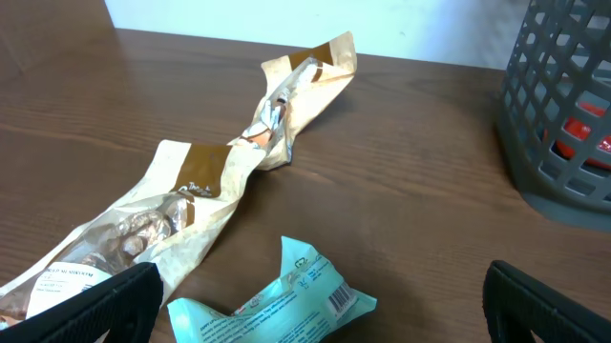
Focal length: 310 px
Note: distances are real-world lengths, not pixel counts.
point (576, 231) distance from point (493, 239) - 3.4 in.
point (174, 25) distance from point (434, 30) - 19.7 in.
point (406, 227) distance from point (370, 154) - 4.1 in.
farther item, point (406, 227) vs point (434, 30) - Point (434, 30).
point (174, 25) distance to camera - 24.5 in.
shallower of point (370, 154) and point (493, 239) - Point (493, 239).
